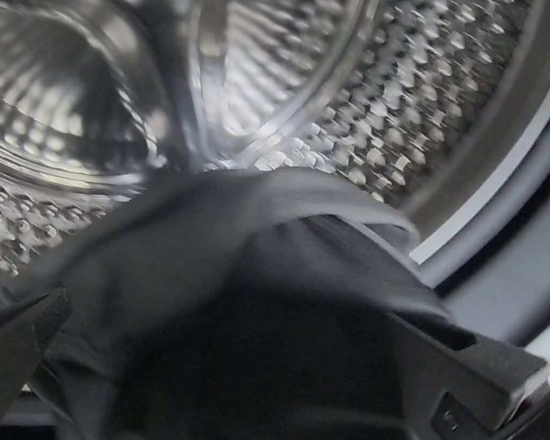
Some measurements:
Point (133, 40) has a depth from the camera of 18.1 centimetres.
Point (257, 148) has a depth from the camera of 33.5 centimetres.
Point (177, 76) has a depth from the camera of 22.3 centimetres.
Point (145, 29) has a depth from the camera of 17.6 centimetres.
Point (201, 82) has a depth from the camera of 23.6 centimetres.
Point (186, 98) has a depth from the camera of 24.4 centimetres.
